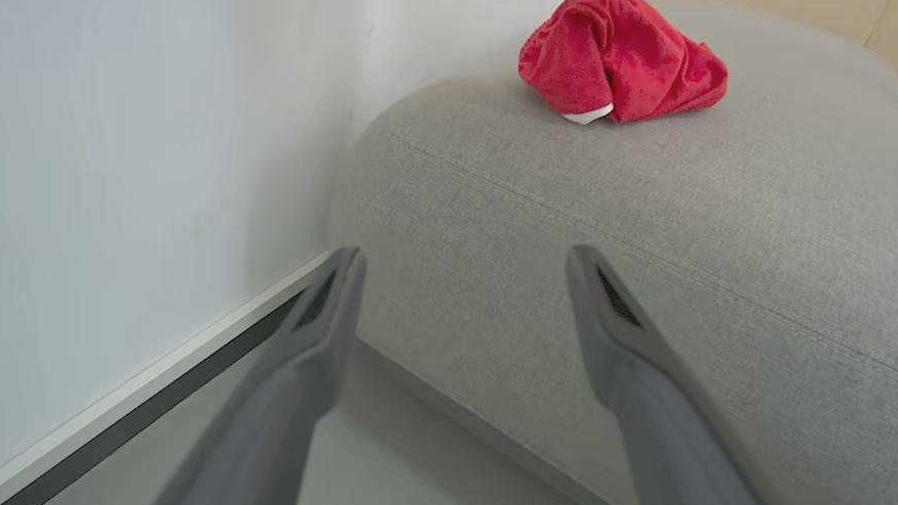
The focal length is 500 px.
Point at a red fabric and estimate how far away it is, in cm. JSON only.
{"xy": [609, 55], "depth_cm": 41.5}
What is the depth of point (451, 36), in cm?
72.4
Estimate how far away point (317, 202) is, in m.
0.626
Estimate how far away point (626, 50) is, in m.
0.419
